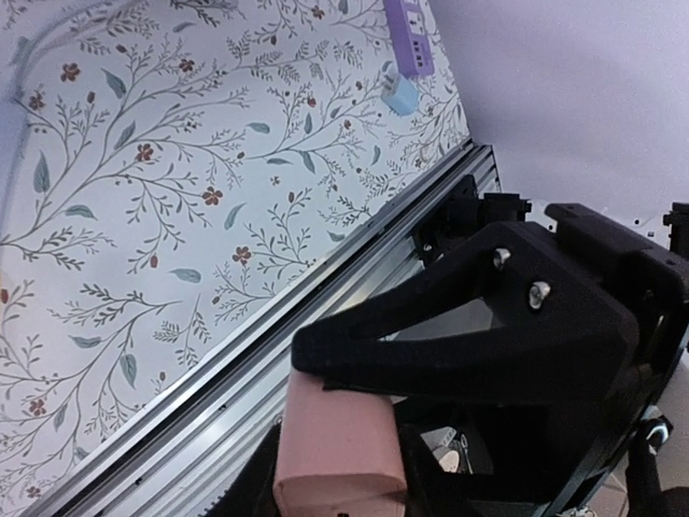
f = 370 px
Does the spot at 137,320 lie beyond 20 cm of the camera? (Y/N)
Y
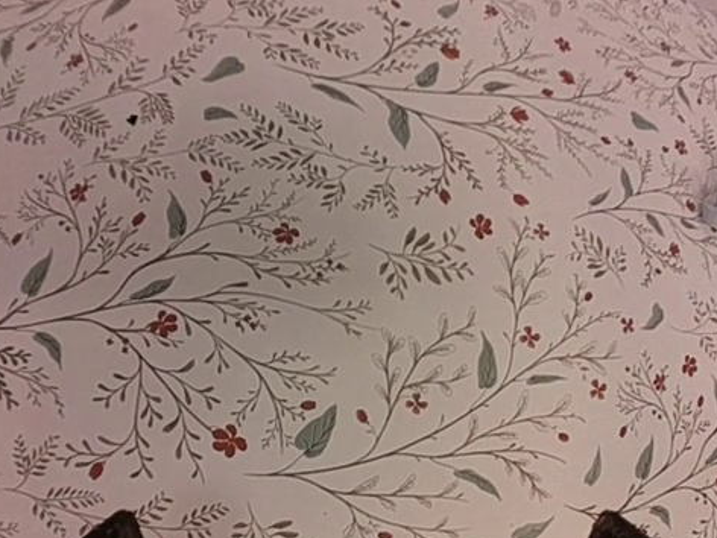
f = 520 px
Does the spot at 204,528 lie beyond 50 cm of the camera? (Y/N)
N
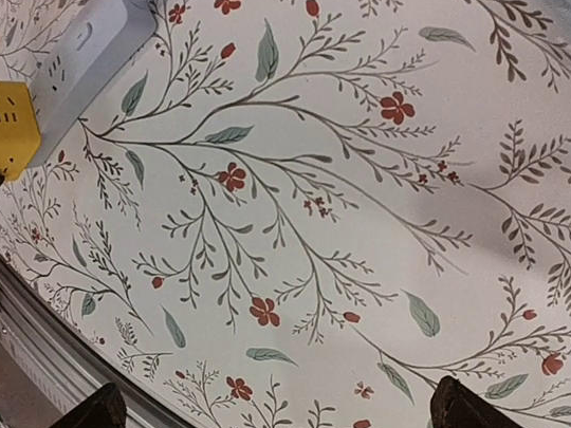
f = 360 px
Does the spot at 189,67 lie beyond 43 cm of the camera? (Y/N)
N
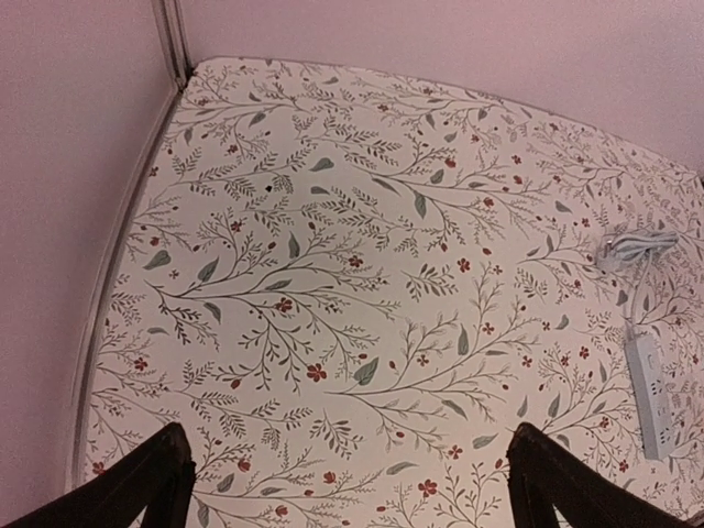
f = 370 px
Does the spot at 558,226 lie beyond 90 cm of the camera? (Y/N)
N
